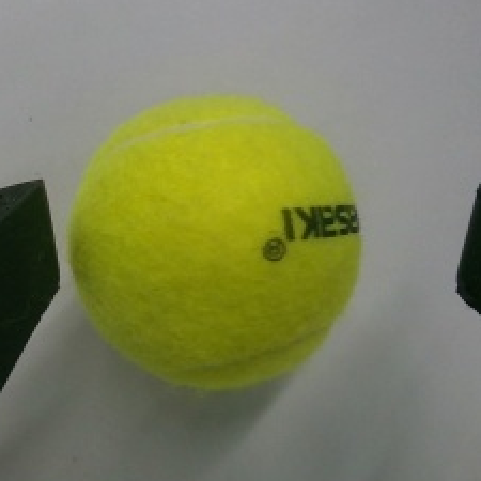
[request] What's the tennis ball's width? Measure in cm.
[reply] 5.6 cm
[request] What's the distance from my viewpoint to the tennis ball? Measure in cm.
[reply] 7.6 cm
